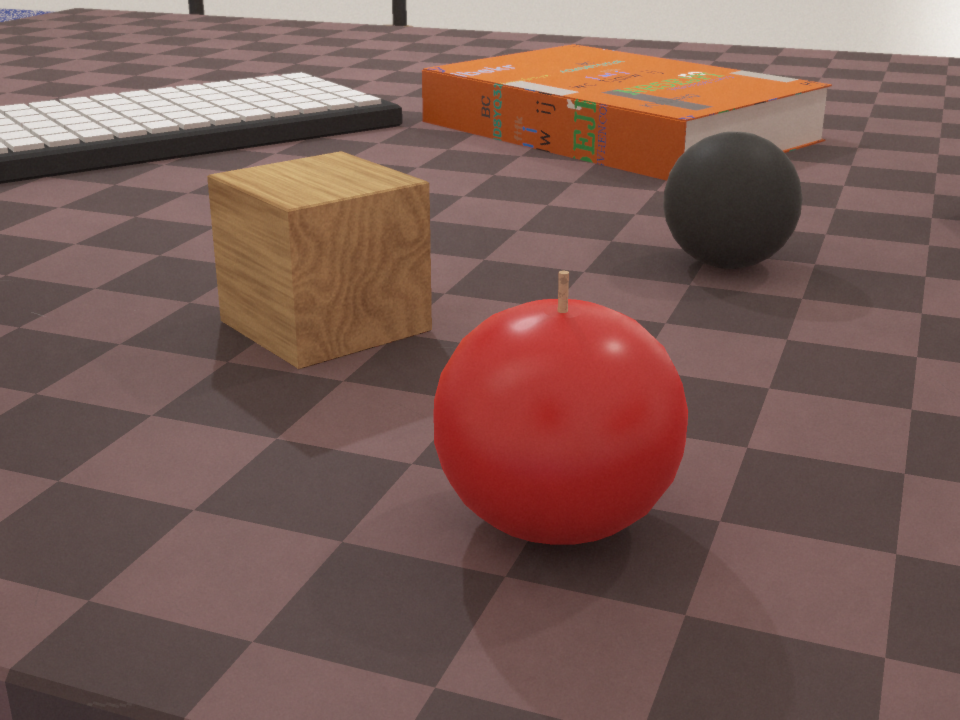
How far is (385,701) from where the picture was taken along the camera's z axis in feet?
0.824

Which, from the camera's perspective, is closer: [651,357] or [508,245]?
[651,357]

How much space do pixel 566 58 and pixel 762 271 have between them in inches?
13.17

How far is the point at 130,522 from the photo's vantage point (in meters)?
0.317

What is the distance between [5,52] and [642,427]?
35.49 inches

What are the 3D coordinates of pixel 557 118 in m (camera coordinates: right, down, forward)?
(0.044, -0.138, 0.679)

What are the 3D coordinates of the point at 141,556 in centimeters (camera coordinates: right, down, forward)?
(-8.6, 5.0, 30.2)

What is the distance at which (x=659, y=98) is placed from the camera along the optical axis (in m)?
0.666

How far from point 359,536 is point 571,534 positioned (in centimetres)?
5.8

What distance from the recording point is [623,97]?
2.193 ft

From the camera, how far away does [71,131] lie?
0.671 meters

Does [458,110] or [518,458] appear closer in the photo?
[518,458]

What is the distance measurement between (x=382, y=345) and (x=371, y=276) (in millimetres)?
27

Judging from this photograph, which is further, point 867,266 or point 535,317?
point 867,266

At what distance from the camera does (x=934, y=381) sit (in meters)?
0.400

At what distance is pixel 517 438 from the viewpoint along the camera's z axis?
0.276 m

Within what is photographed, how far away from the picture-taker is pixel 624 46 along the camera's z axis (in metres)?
1.044

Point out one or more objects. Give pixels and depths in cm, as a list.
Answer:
- ball [732, 200]: 46.9 cm
- keyboard [180, 123]: 68.6 cm
